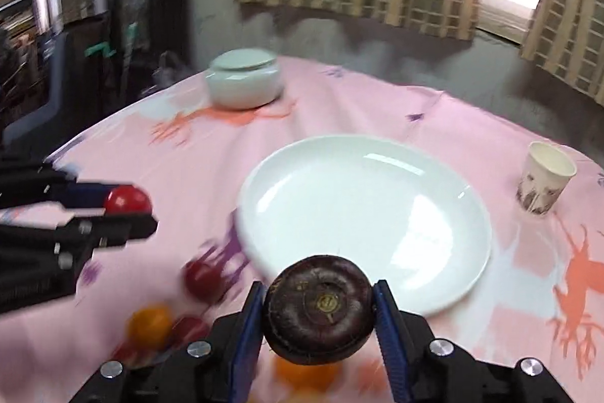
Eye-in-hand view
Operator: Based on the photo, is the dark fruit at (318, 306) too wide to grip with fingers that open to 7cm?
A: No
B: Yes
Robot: A: No
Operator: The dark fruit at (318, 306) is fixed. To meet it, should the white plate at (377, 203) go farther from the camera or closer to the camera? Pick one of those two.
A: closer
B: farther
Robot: A: closer
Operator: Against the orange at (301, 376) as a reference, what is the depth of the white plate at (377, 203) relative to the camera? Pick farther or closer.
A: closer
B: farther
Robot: B: farther
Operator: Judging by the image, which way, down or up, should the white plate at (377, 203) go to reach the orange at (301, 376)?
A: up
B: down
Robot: B: down
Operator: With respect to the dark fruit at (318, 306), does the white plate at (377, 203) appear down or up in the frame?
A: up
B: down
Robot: A: up
